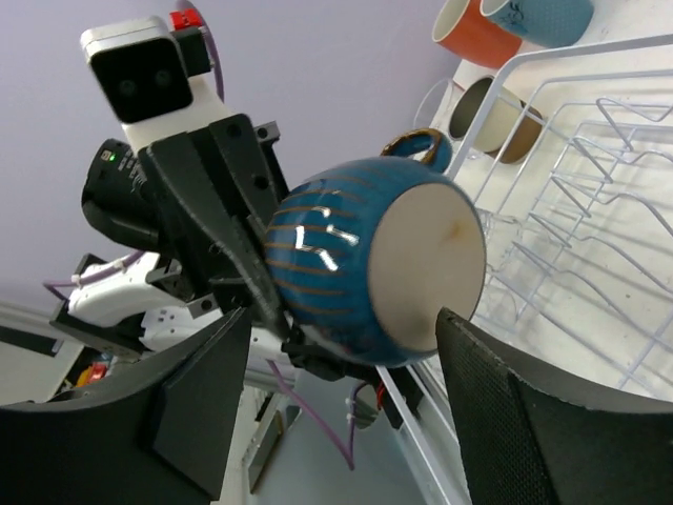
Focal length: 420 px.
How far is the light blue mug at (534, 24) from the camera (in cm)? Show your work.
True size ~ 10.1 cm
Opposite edges: (494, 24), (589, 24)
Apparent size = 589 - 494 = 95 px
Depth = focal length * true size / apparent size = 420 * 10.1 / 95 = 44.7 cm
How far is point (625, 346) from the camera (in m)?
0.304
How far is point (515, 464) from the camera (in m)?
0.079
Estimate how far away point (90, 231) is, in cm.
69.4
